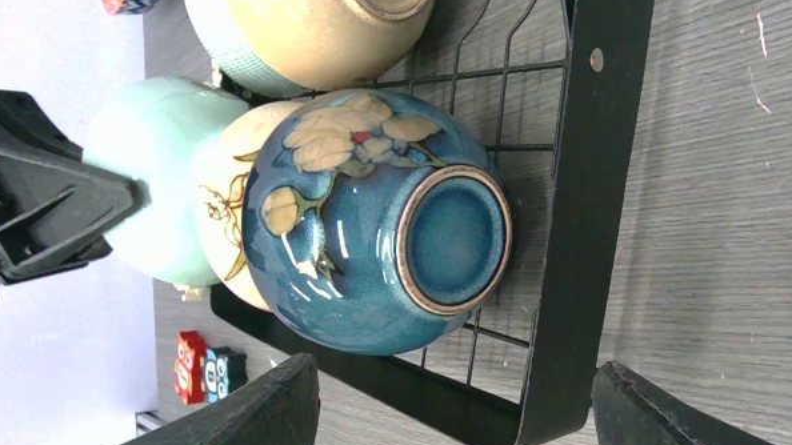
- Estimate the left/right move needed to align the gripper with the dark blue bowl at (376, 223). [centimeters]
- 2.9 cm to the left.
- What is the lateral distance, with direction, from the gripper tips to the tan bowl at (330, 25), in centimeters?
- Should be 5.9 cm to the left.
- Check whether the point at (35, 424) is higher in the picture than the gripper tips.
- No.
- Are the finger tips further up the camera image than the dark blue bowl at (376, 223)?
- No.
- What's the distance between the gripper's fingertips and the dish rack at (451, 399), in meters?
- Something like 0.145 m.
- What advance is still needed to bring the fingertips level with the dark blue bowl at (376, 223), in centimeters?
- The dark blue bowl at (376, 223) is 7.3 cm ahead.
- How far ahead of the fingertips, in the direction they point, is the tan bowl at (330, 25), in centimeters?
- 18.5 cm from the fingertips.
